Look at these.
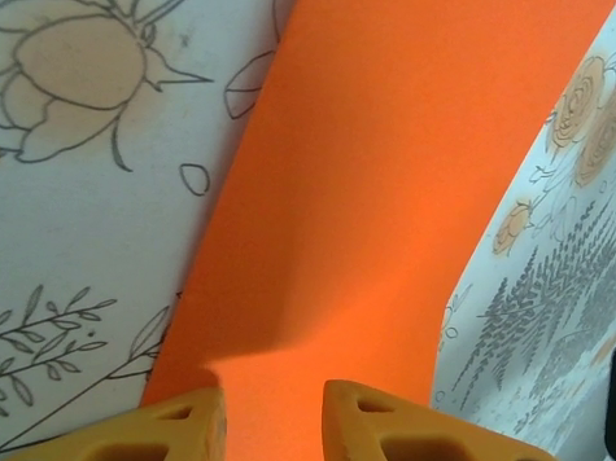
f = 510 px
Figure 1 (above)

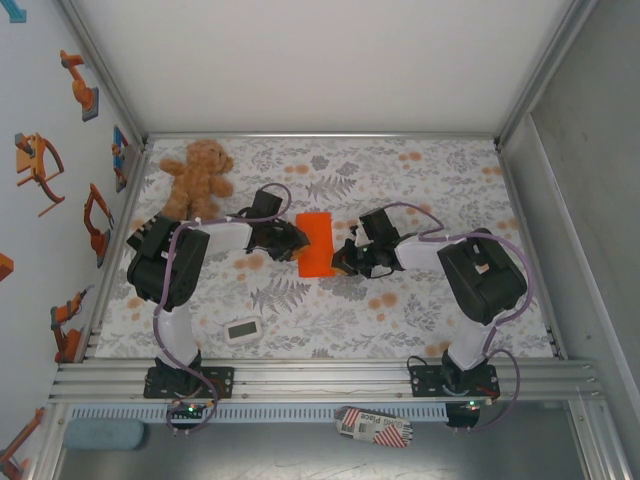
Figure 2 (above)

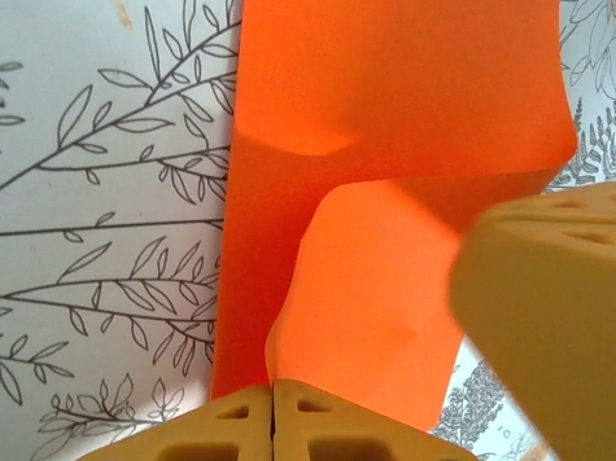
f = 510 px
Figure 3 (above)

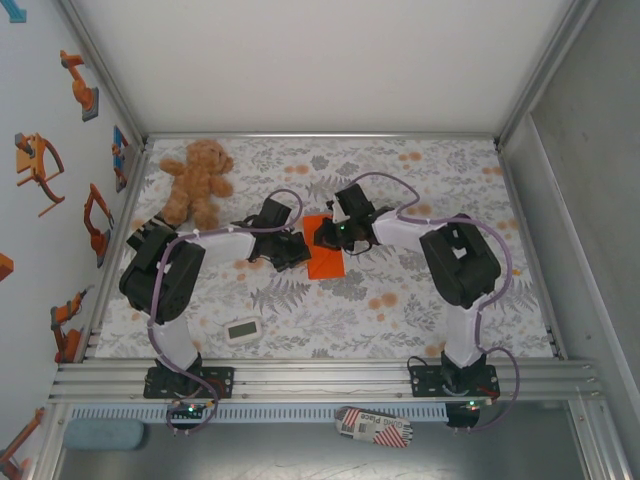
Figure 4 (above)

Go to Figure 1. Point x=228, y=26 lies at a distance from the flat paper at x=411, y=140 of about 48 millimetres.
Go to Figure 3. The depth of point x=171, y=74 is 74 millimetres.
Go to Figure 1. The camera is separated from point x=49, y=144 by 51 millimetres.
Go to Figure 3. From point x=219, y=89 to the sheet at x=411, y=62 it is 45 millimetres.
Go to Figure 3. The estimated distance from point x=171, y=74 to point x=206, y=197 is 22 millimetres.
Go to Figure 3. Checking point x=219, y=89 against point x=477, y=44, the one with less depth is point x=219, y=89.
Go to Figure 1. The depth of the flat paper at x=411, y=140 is 98 millimetres.
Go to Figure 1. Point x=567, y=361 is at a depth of 354 millimetres.
